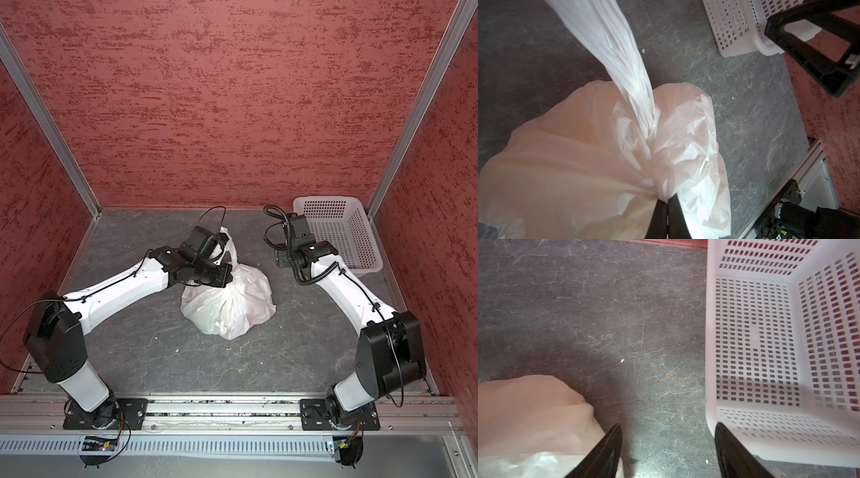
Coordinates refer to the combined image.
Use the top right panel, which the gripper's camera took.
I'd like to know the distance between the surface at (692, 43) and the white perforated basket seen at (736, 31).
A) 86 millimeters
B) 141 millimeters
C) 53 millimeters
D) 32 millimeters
A)
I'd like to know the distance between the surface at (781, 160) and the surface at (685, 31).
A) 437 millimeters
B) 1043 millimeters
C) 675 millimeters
A)
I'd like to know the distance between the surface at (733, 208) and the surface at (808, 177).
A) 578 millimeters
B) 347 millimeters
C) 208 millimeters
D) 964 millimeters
B)
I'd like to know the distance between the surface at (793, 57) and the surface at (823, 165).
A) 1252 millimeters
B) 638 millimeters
B)
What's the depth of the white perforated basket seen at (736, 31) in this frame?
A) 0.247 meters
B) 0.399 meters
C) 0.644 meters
A)
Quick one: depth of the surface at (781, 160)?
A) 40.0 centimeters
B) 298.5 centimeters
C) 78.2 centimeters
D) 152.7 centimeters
A)
